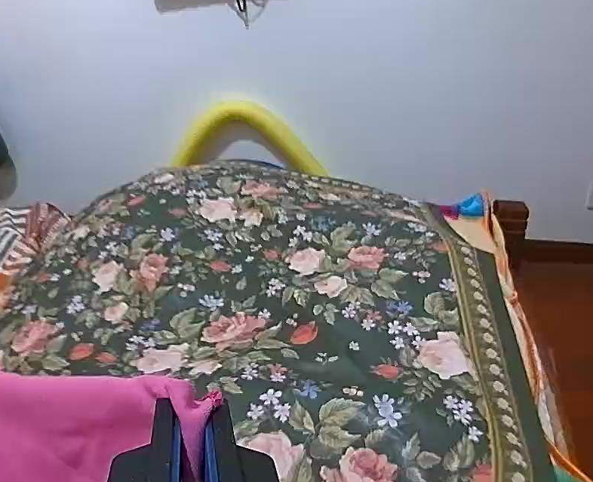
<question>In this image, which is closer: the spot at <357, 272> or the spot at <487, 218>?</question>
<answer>The spot at <357, 272> is nearer.</answer>
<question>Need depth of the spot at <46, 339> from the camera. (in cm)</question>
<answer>The depth is 48.3 cm.</answer>
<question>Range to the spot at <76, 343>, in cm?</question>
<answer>The camera is 47.7 cm from the spot at <76, 343>.</answer>
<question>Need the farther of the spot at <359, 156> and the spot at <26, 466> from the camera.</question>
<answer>The spot at <359, 156> is further.</answer>
